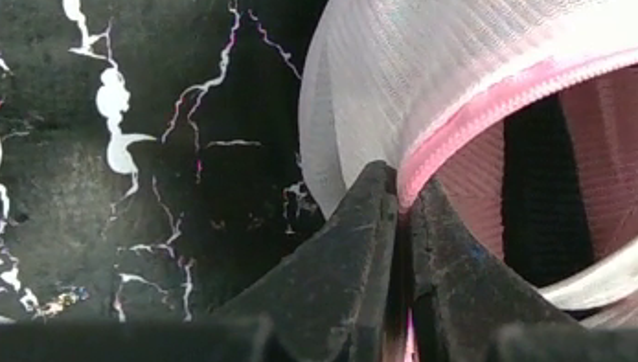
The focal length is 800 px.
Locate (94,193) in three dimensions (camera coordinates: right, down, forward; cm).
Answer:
(-5.8, 0.3, 22.1)

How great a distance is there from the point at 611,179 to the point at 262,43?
108mm

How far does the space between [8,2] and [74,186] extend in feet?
0.163

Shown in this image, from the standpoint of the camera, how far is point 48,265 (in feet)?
0.720

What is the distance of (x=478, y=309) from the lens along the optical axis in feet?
0.273

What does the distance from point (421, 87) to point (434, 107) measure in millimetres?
13

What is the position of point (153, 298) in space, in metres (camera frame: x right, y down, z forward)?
(-0.046, 0.032, 0.236)

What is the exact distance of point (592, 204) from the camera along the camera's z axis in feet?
0.585

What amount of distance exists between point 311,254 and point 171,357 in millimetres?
68

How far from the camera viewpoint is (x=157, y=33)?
0.218 metres

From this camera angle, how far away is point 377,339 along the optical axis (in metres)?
0.084

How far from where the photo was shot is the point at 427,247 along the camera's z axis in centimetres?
10.4

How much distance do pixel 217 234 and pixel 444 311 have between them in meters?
0.164

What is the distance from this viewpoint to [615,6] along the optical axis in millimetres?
128

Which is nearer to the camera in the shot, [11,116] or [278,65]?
[11,116]

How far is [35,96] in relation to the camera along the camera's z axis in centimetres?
20.7

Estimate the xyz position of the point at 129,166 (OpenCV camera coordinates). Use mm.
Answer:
(-50, -5, 223)

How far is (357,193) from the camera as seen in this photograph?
0.130 metres

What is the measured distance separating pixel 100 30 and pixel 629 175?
0.137 m

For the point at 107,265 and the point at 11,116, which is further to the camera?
the point at 107,265
